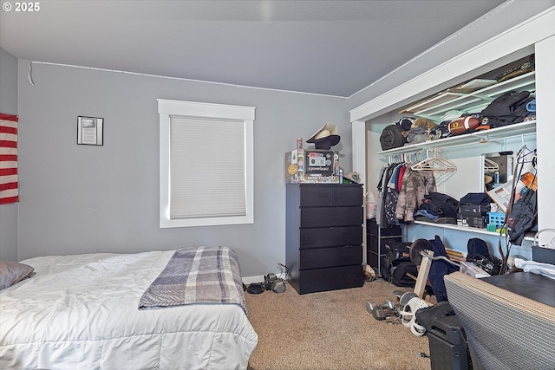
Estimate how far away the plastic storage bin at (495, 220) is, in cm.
221.3
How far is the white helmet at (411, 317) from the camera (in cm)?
213.1
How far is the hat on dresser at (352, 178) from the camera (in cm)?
316.8
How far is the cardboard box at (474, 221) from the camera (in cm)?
239.1
